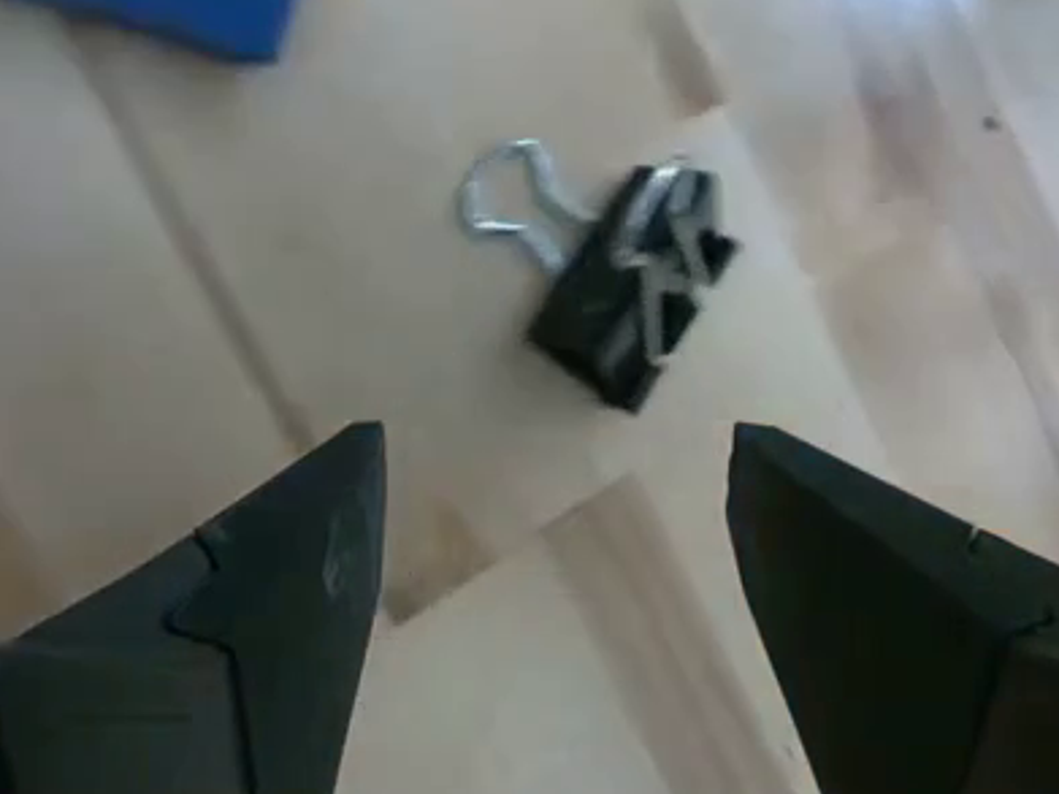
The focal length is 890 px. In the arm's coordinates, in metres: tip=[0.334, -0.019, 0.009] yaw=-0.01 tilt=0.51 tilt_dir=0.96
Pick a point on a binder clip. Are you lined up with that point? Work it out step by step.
Binder clip: at (613, 321)
Going straight down, the gripper lands at: (515, 454)
Gap right in the picture ~ 0.012 m
Gap up in the picture ~ 0.020 m
Picture right, in the arm's axes = (cos(yaw), sin(yaw)) = (cos(-0.01), sin(-0.01)) = (1.000, -0.010)
Picture up, in the arm's axes = (-sin(yaw), cos(yaw)) = (0.010, 1.000)
Move = gap right * picture right + gap up * picture up = 0.012 * (1.000, -0.010) + 0.020 * (0.010, 1.000) = (0.012, 0.020) m
Goal = tip + move = (0.334, -0.019) + (0.012, 0.020) = (0.346, 0.001) m
Distance to move = sqrt(0.012**2 + 0.020**2) = 0.023 m
Lined up (within 0.02 m)? 0.023 >= 0.02, so no
